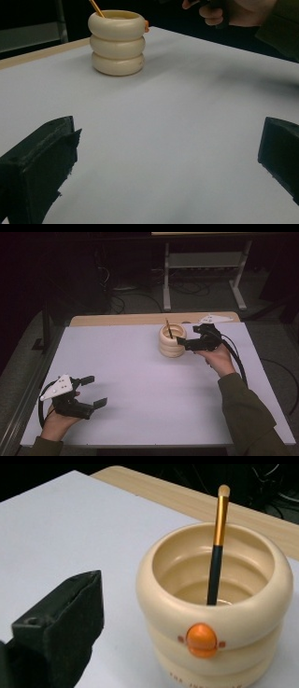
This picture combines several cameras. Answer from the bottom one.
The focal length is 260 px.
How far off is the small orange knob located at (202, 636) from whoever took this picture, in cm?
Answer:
13.6 cm
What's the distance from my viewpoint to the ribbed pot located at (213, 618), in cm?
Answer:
13.6 cm
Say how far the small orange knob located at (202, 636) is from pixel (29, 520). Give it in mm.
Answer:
399 mm
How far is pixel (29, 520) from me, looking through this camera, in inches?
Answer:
17.5 in
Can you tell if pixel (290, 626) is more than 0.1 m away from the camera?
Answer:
yes
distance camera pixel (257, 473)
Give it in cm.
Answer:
134.2 cm
